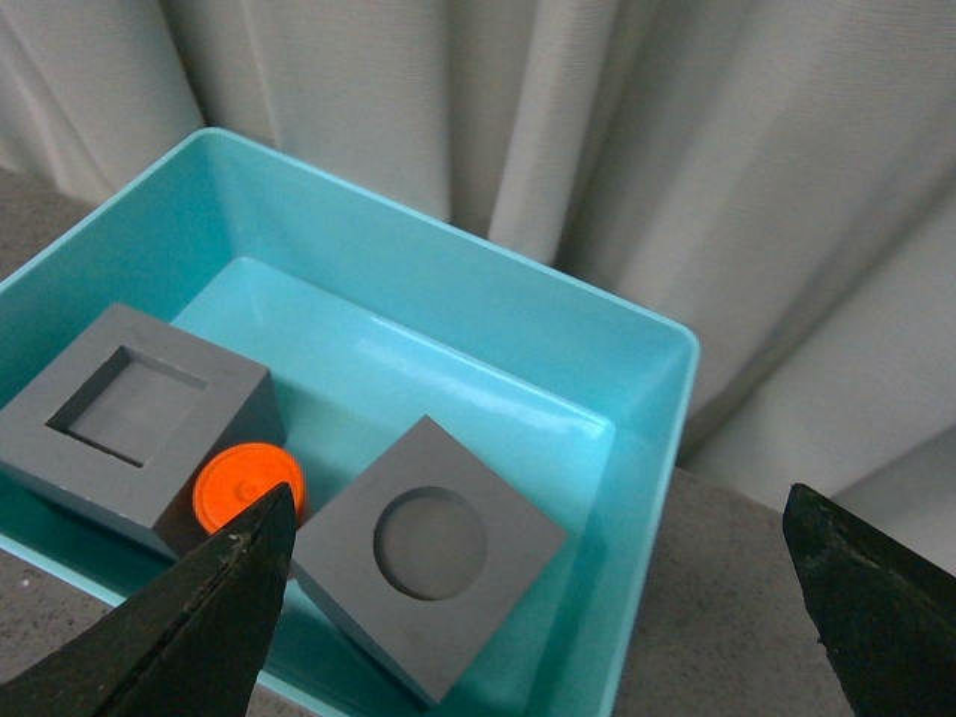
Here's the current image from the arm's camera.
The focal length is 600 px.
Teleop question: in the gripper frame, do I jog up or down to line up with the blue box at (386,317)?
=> Down.
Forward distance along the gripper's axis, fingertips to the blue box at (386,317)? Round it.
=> 0.30 m.
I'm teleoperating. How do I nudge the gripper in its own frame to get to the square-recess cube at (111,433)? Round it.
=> 0.18 m to the left, 0.09 m down, 0.14 m forward.
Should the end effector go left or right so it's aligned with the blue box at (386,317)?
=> Left.
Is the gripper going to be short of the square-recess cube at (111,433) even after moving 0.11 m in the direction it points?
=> Yes.
